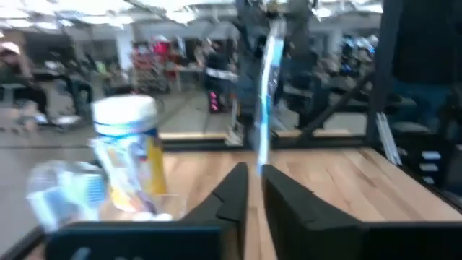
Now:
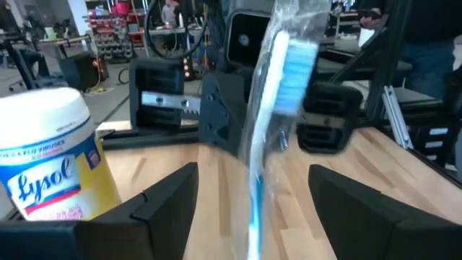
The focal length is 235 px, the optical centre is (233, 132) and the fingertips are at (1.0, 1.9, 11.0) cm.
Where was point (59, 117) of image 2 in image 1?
[143, 110]
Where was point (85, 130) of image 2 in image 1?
[154, 121]
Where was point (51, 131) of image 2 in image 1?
[138, 117]
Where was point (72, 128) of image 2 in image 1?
[148, 119]
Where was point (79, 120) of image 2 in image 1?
[151, 114]
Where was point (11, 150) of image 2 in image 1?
[115, 125]
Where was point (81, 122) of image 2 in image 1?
[153, 116]
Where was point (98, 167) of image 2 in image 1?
[157, 150]
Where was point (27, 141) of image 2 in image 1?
[124, 121]
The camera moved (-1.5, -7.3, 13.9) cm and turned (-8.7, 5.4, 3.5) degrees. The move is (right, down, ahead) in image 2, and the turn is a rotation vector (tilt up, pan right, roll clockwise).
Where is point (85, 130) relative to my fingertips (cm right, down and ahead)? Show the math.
In image 1: (154, 121)
Lens distortion: small
Corrected for the turn = (154, 121) rotated by (8.7, -5.4, -3.5) degrees = (125, 89)
Parallax in y = 89 − 130 = -41 px
Pixels from centre = 89 − 132 = -43 px
Depth = (focal length × move down − pixels from centre × move ahead) / parallax = (235 × (-7.3) − (-43) × 13.9) / (-41) = (-1715.5 − (-597.7)) / (-41) = -1117.8 / (-41) = 27.3 cm
Right of the camera ≈ -17.4 cm
Down from the camera ≈ -0.2 cm
Offset = (right, down, depth) − fingertips = (-17.4, -0.2, 27.3) − (1.0, 1.9, 11.0) = (-18.4, -2.1, 16.3) cm
If I closed now, would that point be between the fingertips? no
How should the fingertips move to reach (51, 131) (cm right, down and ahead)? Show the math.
In image 1: (138, 117)
Lens distortion: small
Corrected for the turn = (138, 117) rotated by (8.7, -5.4, -3.5) degrees = (107, 86)
Parallax in x = 107 − 51 = 56 px
Pixels from centre = 107 − 233 = -126 px
Depth = (focal length × move right − pixels from centre × move ahead) / parallax = (235 × (-1.5) − (-126) × 13.9) / 56 = (-352.5 − (-1751.4)) / 56 = 1398.9 / 56 = 25.0 cm
Right of the camera ≈ -19.6 cm
Down from the camera ≈ 0.0 cm
Offset = (right, down, depth) − fingertips = (-19.6, 0.0, 25.0) − (1.0, 1.9, 11.0) = (-20.6, -1.9, 14.0) cm
If I closed now, would that point be between the fingertips? no
